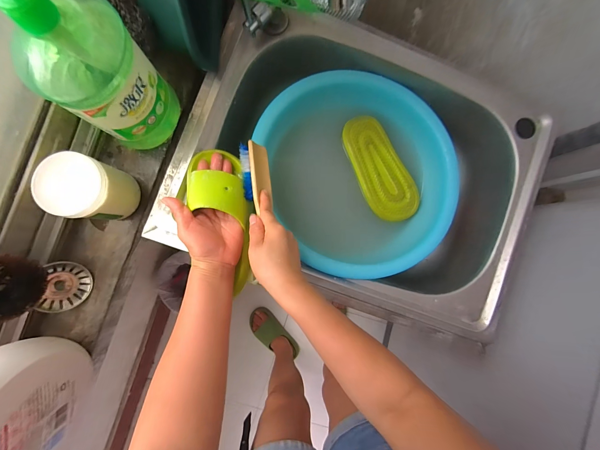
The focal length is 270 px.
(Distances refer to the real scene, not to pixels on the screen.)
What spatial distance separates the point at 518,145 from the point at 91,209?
700 mm

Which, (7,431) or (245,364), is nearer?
(7,431)

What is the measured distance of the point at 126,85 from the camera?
0.31 m

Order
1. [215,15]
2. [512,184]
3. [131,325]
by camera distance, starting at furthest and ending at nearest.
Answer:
1. [131,325]
2. [512,184]
3. [215,15]

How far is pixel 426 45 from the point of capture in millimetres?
613

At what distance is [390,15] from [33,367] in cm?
84.1

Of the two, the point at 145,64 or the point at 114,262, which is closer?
the point at 145,64

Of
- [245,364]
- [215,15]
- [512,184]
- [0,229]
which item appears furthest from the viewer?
[245,364]

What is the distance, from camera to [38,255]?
38.4 cm

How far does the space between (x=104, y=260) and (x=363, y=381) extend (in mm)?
426

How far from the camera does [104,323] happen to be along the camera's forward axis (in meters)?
0.43

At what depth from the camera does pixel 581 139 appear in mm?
703

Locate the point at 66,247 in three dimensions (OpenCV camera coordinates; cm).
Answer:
(-36.6, 3.6, 41.6)

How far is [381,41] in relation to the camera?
0.46 m

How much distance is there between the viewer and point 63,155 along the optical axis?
33.3 centimetres

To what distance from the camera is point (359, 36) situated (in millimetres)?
463

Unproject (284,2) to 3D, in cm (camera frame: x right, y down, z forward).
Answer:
(-1.7, -23.3, 27.7)

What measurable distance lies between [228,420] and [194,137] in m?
1.00

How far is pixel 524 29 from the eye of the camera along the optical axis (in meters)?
0.51

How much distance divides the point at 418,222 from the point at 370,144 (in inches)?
7.06

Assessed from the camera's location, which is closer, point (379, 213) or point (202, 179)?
point (202, 179)

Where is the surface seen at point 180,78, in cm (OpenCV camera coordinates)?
(-20.1, -24.7, 44.5)

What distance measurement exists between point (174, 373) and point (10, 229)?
0.952 ft
